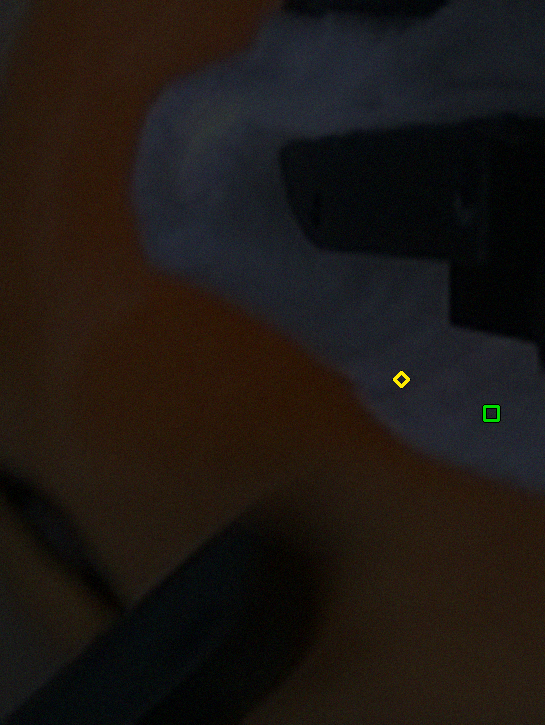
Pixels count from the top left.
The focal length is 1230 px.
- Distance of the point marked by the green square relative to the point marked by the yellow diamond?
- The point marked by the yellow diamond and the point marked by the green square sit about 0.8 centimeters from each other.
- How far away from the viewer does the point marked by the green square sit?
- The estimated depth of the point marked by the green square from the camera is 9.5 centimeters.
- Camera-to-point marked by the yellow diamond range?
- Relative to the camera, the point marked by the yellow diamond sits at a depth of 9.8 centimeters.
